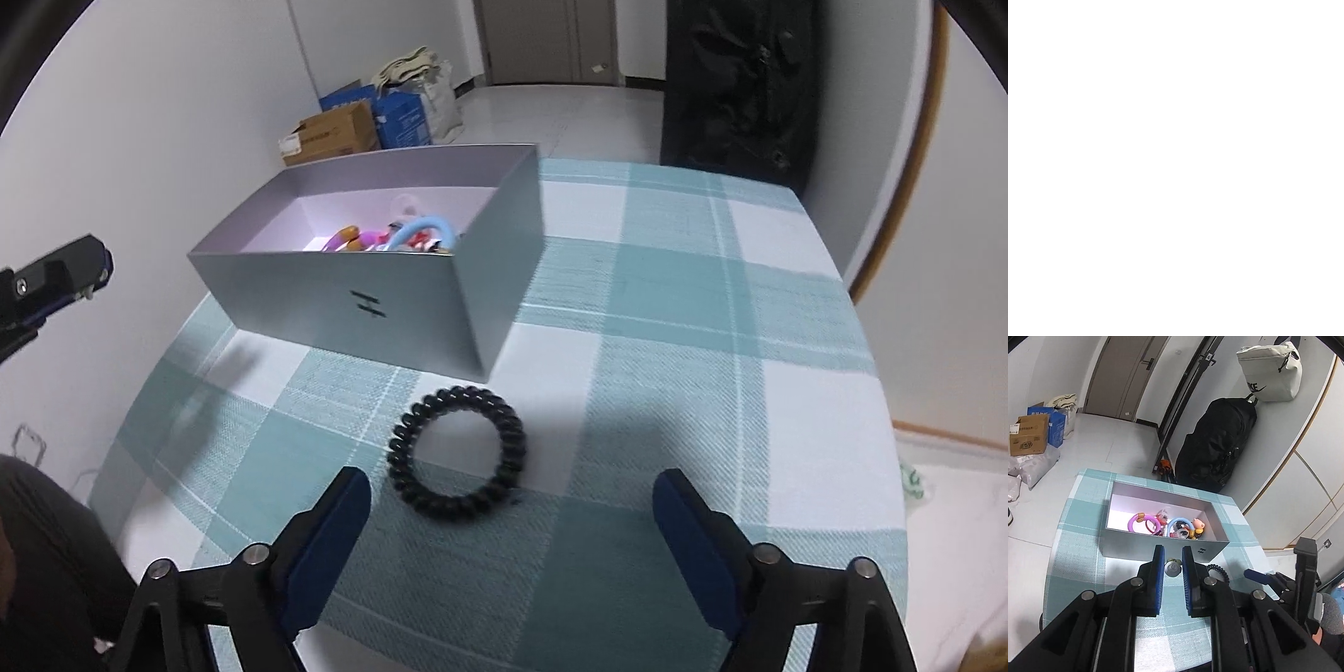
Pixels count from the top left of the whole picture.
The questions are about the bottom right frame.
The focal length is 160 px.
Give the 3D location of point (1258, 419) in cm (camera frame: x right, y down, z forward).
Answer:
(32.4, -33.8, 50.4)

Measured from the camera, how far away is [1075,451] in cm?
106.7

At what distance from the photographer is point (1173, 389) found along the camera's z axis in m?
1.93

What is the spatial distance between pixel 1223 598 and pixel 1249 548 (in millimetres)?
324

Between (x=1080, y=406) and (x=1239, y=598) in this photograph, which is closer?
(x=1239, y=598)

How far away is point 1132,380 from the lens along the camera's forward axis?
171.7 centimetres

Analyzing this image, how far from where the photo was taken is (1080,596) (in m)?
0.06

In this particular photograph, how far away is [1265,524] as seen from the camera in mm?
672

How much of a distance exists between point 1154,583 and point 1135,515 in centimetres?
19.5

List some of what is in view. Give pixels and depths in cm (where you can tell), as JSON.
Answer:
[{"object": "black bag", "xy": [1216, 444], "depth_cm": 52.0}, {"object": "grey-brown door", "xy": [1126, 375]}, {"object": "pale tiled floor", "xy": [1110, 439], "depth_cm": 145.8}, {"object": "small pale trinket", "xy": [1171, 568], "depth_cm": 11.1}, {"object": "grey box", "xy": [1165, 542]}]

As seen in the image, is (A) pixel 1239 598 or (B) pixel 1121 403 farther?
(B) pixel 1121 403

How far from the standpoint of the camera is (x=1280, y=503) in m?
0.58

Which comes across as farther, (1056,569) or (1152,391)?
(1152,391)

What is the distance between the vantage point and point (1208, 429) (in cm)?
55.0

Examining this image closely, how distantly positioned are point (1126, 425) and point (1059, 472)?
57.51 inches

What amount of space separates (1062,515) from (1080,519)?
32 mm

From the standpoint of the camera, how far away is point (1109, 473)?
34.2 cm

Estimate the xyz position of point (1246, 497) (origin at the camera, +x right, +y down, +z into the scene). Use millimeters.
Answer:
(257, -27, 547)
